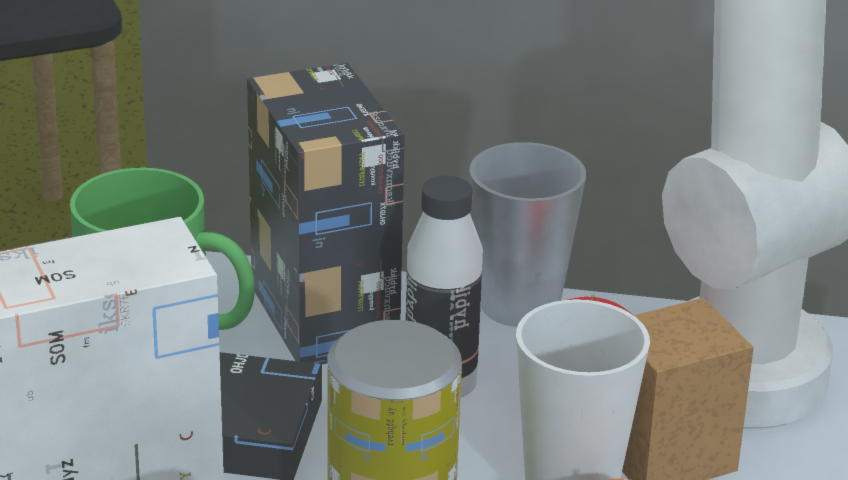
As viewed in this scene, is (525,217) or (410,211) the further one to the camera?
(410,211)

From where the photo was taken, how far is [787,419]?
130.2 cm

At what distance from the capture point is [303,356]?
134.2 centimetres

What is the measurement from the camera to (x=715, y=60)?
4.047 ft

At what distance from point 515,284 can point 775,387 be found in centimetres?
18.5

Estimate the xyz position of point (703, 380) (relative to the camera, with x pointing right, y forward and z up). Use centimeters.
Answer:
(15.9, 121.6, -8.0)

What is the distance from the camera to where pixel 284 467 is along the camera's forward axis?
124.5cm

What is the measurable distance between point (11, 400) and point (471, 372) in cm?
35.1

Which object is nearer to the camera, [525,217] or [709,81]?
[525,217]

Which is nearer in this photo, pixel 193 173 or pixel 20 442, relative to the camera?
pixel 20 442

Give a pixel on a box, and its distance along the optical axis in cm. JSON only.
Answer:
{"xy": [689, 396], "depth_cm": 121.8}

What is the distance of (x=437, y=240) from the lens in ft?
4.157

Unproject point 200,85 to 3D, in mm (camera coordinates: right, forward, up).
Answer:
(-170, 1622, 118)

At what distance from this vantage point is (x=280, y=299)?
136.0 centimetres

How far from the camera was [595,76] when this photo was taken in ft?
5.141

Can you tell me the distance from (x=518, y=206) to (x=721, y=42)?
18.4 cm

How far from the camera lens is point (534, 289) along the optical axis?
137.4cm

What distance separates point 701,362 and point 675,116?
1.314ft
